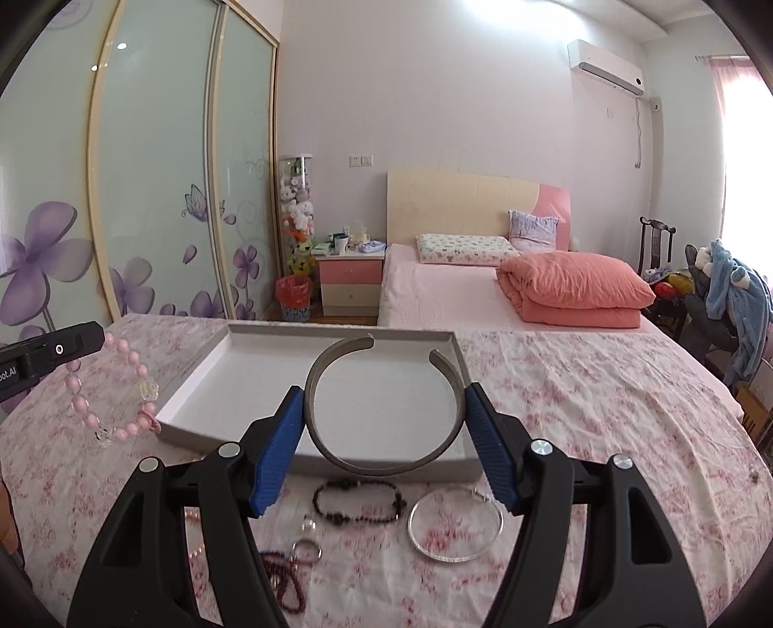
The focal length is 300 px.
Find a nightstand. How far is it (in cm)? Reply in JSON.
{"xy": [350, 278], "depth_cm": 201.4}
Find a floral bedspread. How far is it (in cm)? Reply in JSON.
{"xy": [602, 395], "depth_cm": 29.2}
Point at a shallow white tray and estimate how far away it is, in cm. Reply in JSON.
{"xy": [385, 406], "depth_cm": 30.2}
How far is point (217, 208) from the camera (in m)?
1.351
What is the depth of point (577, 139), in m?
1.791
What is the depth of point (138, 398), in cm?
27.5
